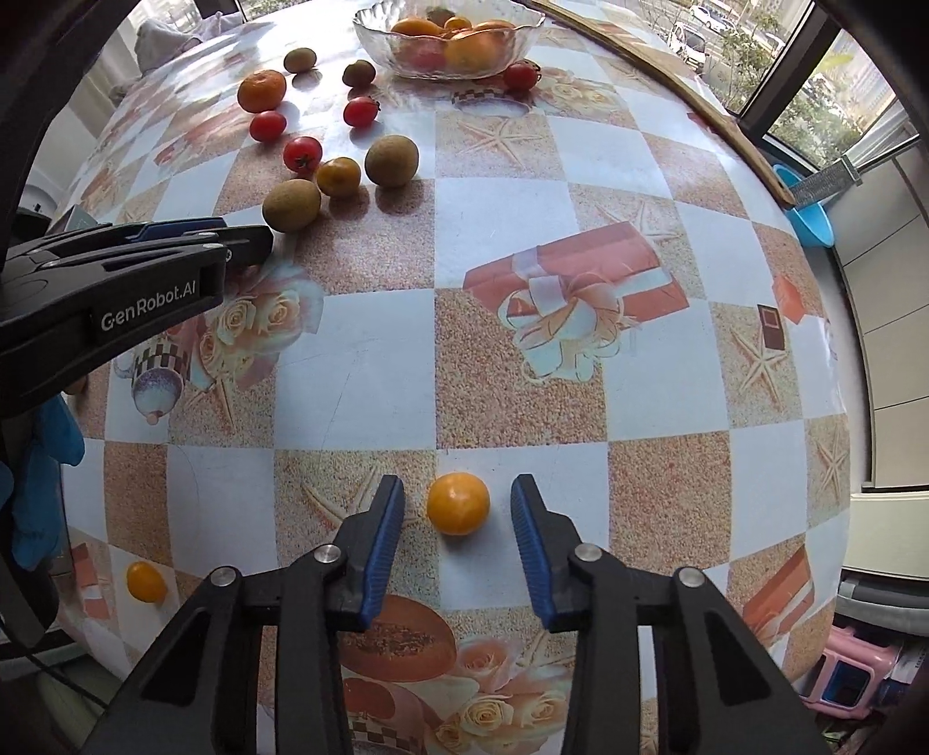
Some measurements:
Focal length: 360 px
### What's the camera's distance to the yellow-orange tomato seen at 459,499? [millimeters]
111 mm

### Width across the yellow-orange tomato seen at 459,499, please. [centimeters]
2.1 cm

